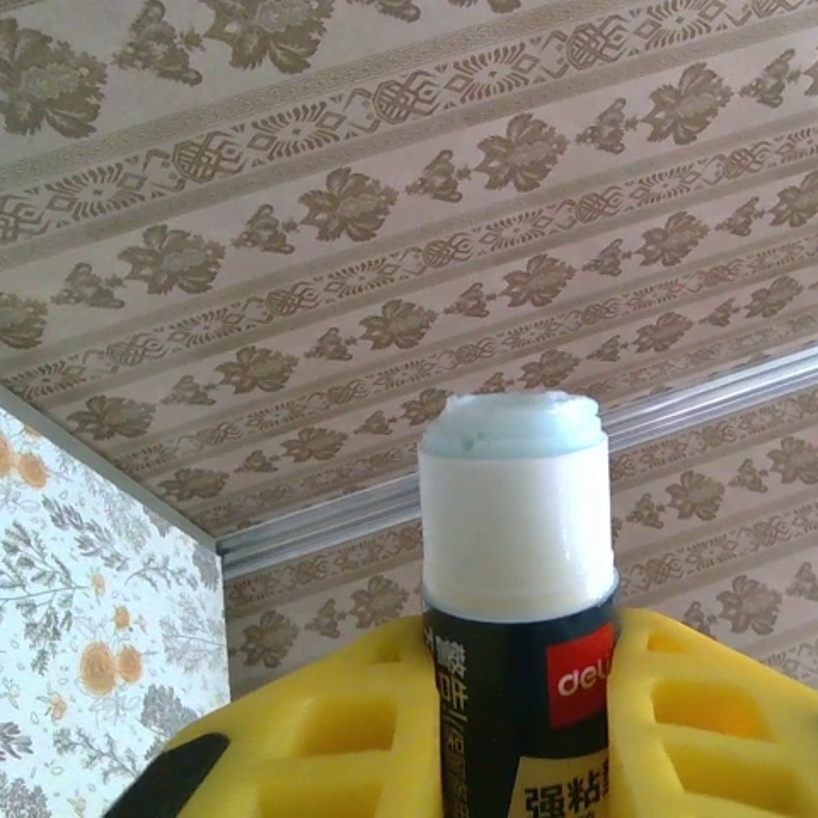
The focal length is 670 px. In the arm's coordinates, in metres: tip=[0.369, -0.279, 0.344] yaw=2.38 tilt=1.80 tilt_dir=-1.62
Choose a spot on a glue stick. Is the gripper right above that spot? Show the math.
Glue stick: pixel (517, 495)
Spot straight below the gripper: left of the image
Offset right in the image ≈ -0.017 m (measured in the arm's xy plane; from this camera angle, the point appears right of the landing spot)
Offset up in the image ≈ -0.027 m
Image right, in the arm's axes = (cos(yaw), sin(yaw)) = (cos(2.38), sin(2.38)) = (-0.724, 0.690)
Image up, in the arm's axes = (-sin(yaw), cos(yaw)) = (-0.690, -0.724)
Move = offset right * image right + offset up * image up = -0.017 * (-0.724, 0.690) + (-0.027) * (-0.690, -0.724) = (0.031, 0.008) m
Target = tip + move = (0.369, -0.279) + (0.031, 0.008) = (0.400, -0.271) m
Distance to move = sqrt(0.031^2 + 0.008^2) = 0.032 m
Lined up (within 0.02 m)? 0.032 >= 0.02, so no
